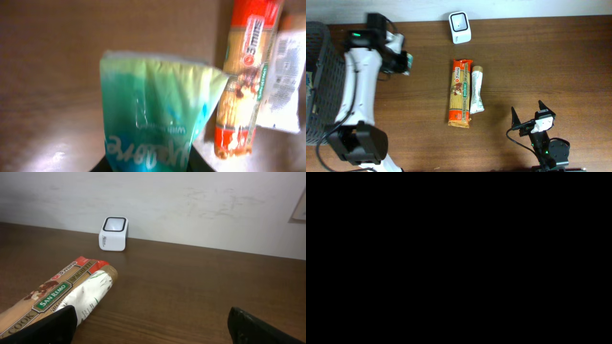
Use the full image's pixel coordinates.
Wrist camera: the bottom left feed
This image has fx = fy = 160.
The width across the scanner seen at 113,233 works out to 3.7 inches.
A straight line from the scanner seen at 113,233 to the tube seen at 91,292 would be 10.5 inches long.
